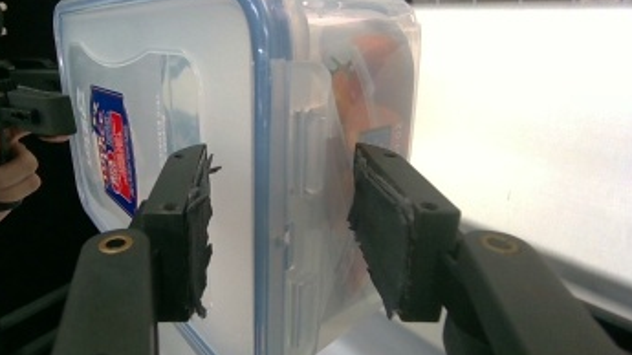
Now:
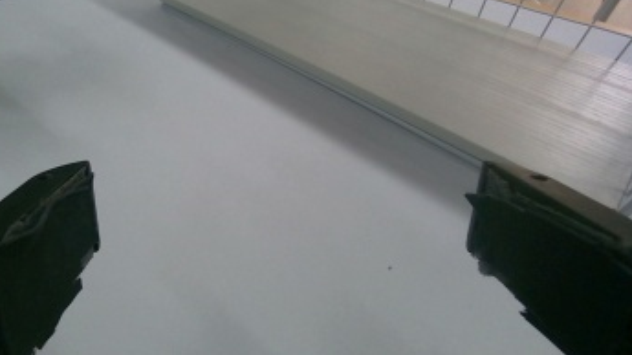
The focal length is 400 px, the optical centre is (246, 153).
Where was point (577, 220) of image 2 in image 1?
on the gripper
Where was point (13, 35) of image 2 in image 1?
hidden
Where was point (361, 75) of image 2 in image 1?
hidden
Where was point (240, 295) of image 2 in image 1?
out of view
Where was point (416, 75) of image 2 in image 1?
hidden
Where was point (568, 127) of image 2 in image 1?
out of view
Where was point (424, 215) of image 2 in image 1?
out of view
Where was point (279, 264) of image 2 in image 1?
out of view
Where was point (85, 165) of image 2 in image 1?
on the gripper
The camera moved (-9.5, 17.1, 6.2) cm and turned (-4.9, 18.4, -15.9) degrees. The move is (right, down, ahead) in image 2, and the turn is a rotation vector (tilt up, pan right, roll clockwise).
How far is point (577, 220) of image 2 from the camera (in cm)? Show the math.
In image 1: it moves with the camera, so can't triangulate
Estimated depth ≈ 6.8 cm
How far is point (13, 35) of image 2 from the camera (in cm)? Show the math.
In image 1: hidden, so can't triangulate
Estimated depth ≈ 38.1 cm
